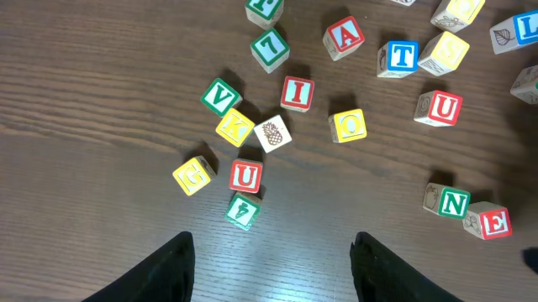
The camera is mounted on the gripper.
**Work out how far the gripper fingertips are from the pineapple-picture cube @ [271, 130].
a) 19.1 centimeters b) 9.1 centimeters**
a)

**For the next grasp on the yellow cube @ [195, 173], shift left or shift right?
a) right b) left**
b)

**Relative to my fingertips, how far to the side is the yellow-faced cube @ [346, 122]?
a) right by 7.7 centimeters b) left by 7.7 centimeters**
a)

**Can you tell how far the yellow-faced cube @ [346, 122] is from the camera?
a) 27.7 centimeters b) 6.5 centimeters c) 57.5 centimeters d) 13.4 centimeters**
a)

